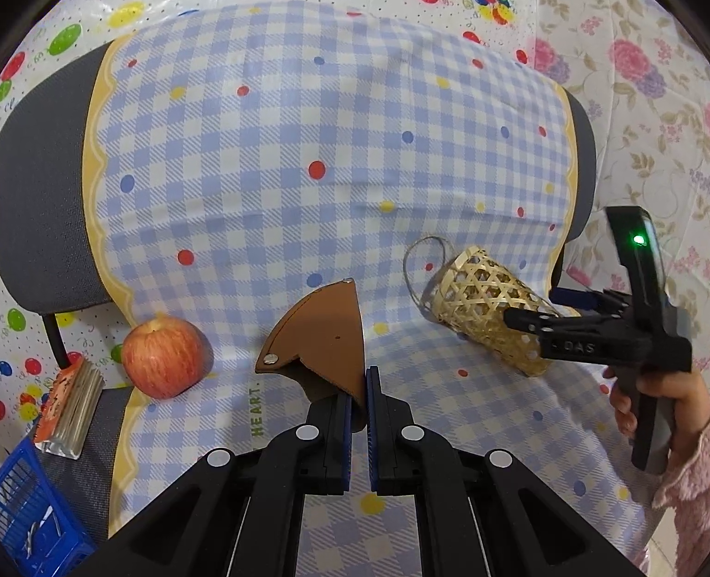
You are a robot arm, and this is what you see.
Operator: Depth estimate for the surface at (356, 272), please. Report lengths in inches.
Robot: about 10.7 in
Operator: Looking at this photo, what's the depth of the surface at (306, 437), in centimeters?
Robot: about 6.7 cm
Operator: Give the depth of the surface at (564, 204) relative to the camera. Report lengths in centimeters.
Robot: about 31.7 cm
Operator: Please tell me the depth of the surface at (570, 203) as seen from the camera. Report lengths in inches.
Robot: about 12.5 in
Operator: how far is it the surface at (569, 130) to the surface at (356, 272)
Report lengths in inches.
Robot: about 15.0 in
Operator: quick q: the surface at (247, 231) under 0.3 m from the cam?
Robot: yes
